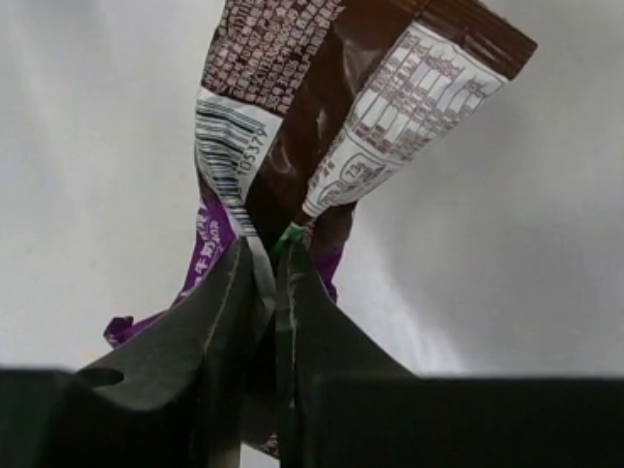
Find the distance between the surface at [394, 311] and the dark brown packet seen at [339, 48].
4.9 in or so.
